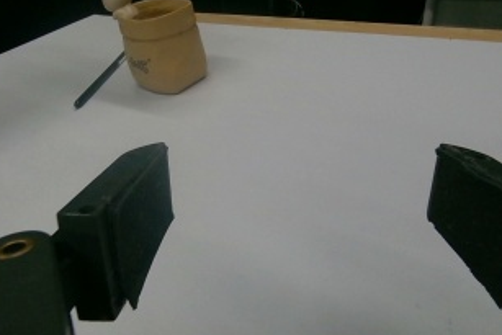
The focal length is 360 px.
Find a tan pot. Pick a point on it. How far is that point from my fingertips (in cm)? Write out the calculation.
Where the fingertips would meet: pixel (296, 177), depth ≈ 11.2 cm
Tan pot: pixel (162, 41), depth ≈ 32.4 cm
Forward = object depth - fingertip depth = 32.4 - 11.2 = 21.2 cm
Right of the fingertips ≈ -10.6 cm
Down from the fingertips ≈ -10.9 cm
Straight-line distance = sqrt(forward^2 + right^2 + down^2) = sqrt(21.2^2 + (-10.6)^2 + (-10.9)^2) = 26.1 cm
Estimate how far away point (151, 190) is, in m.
0.087
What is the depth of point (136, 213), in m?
0.078
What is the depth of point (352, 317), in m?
0.159
